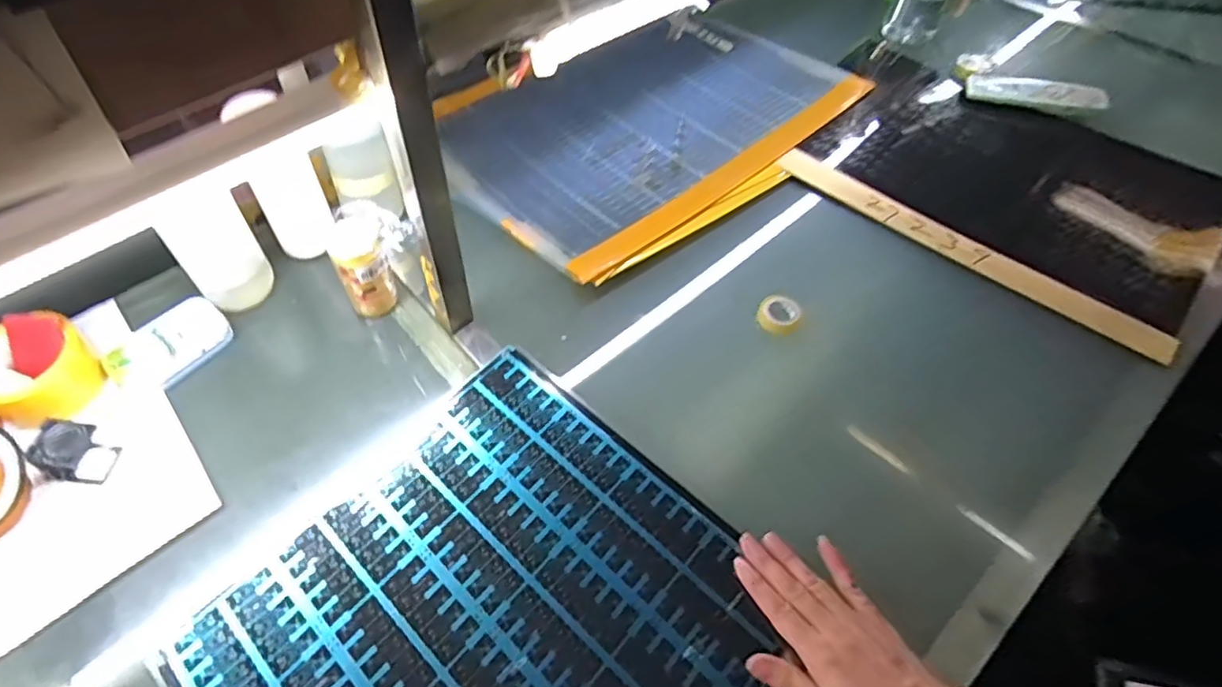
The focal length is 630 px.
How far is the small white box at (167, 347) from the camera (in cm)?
62.4
